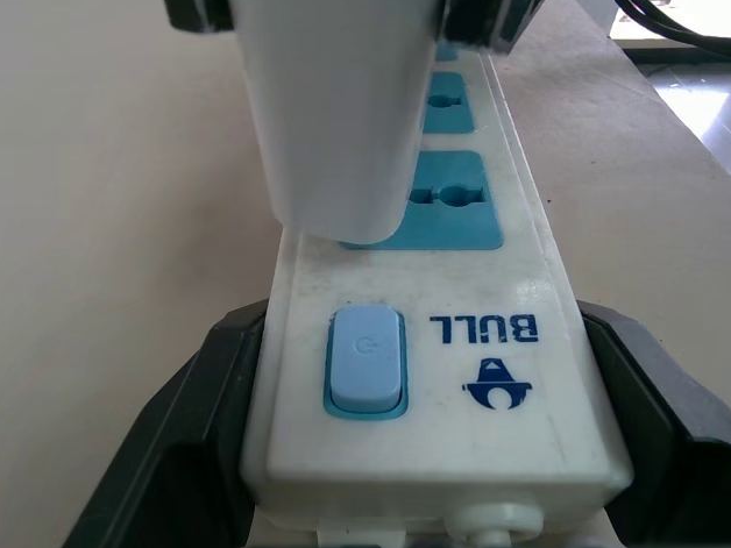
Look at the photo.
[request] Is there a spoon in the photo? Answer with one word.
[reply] No
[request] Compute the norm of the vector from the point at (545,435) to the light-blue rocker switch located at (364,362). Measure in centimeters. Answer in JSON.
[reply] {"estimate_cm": 3}
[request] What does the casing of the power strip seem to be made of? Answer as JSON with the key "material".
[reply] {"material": "plastic"}
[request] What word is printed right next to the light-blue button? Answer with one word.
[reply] BULL
